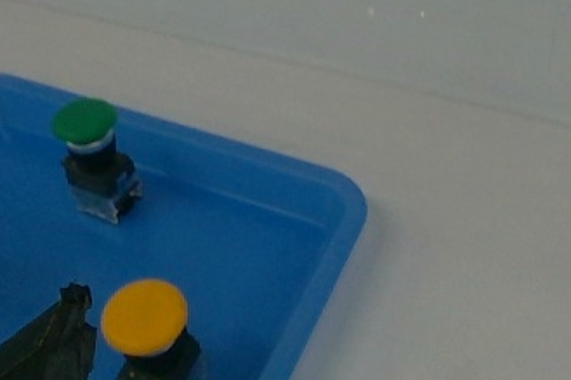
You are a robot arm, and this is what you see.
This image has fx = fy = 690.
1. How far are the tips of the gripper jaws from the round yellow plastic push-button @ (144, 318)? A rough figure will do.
Approx. 22 centimetres.
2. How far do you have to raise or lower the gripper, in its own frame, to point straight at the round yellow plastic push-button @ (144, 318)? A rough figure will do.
Down by 14 centimetres.
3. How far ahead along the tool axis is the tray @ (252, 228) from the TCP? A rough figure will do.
Approx. 29 centimetres.
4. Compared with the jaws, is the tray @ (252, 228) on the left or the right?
Left.
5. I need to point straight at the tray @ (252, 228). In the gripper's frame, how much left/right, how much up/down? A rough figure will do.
Left by 5 centimetres, down by 19 centimetres.
